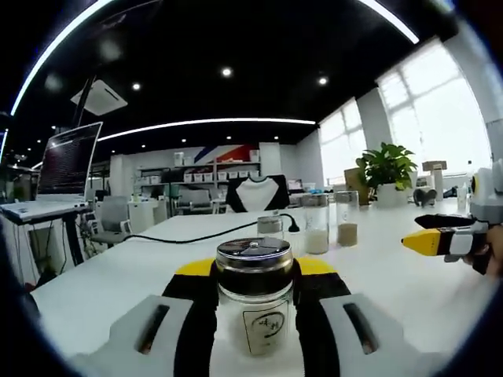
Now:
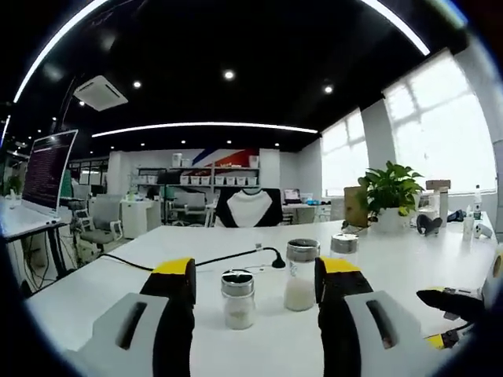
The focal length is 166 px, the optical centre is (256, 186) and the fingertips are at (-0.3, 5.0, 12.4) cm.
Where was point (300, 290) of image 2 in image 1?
[318, 233]
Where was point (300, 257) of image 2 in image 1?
[316, 203]
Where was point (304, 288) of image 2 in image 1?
[321, 232]
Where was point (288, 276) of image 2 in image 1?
[304, 231]
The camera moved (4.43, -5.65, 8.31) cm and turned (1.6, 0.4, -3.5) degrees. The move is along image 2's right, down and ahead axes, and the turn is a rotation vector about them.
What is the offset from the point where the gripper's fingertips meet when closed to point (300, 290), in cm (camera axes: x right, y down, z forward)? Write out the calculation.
Match in image 1: (318, 233)
Lens distortion: too large to triangulate
Depth by eye ≈ 21.7 cm
Right of the camera ≈ 6.9 cm
Down from the camera ≈ 16.3 cm
From the fingertips = (right, down, depth) - fingertips = (6.9, 16.3, 21.7) - (-0.3, 5.0, 12.4) = (7.2, 11.3, 9.3) cm
Would closing now pinch that exact spot? no
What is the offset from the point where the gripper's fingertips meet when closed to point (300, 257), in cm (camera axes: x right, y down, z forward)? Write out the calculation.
Match in image 1: (316, 203)
Lens distortion: too large to triangulate
Depth by eye ≈ 22.1 cm
Right of the camera ≈ 6.4 cm
Down from the camera ≈ 10.3 cm
From the fingertips = (right, down, depth) - fingertips = (6.4, 10.3, 22.1) - (-0.3, 5.0, 12.4) = (6.7, 5.3, 9.7) cm
Would closing now pinch that exact spot? no
